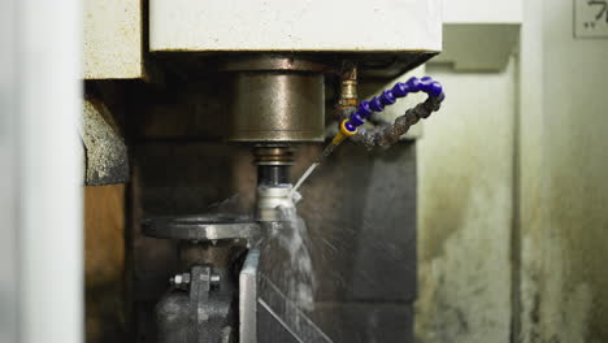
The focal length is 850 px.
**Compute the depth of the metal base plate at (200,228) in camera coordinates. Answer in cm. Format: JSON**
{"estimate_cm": 110.3}

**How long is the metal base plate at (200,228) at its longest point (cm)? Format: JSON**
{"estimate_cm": 15.5}

